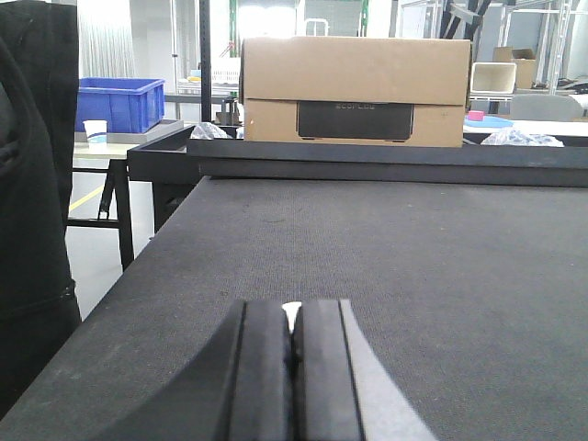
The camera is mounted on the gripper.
1. Determine whether point [253, 227] is positioned at a distance of less than 100 centimeters from the camera. (yes/no)
Yes
2. What's the camera's distance to the conveyor at [385, 248]? Answer in a sentence.
The conveyor at [385, 248] has a depth from the camera of 60.2 centimeters.
3. How far is point [516, 163] from where the picture was taken? Answer in a sentence.
The photo places point [516, 163] at a depth of 95.0 centimeters.
4. farther from camera: point [504, 274] or point [533, 209]? Answer in a sentence.
Of the pair point [504, 274] and point [533, 209], the one farther out is point [533, 209].
5. Tell me how far into the scene point [218, 375] sits, measured from the camera. Answer in a sentence.
The depth at point [218, 375] is 8.0 centimeters.
6. Depth ordering question: point [158, 188] in front of point [514, 357] relative to the camera? (yes/no)
No
7. Calculate the distance from the conveyor at [385, 248] to point [516, 163]. Answer in a sentence.
Taking depth into account, the conveyor at [385, 248] and point [516, 163] are 51.3 centimeters apart.
